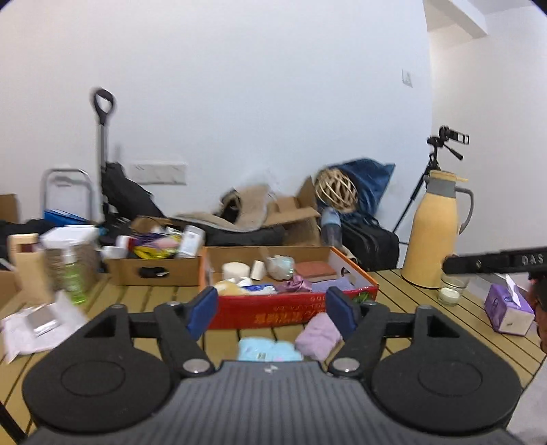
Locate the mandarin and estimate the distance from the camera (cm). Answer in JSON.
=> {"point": null, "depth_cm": null}
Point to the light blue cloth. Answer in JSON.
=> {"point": [268, 351]}
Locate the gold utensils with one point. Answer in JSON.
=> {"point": null}
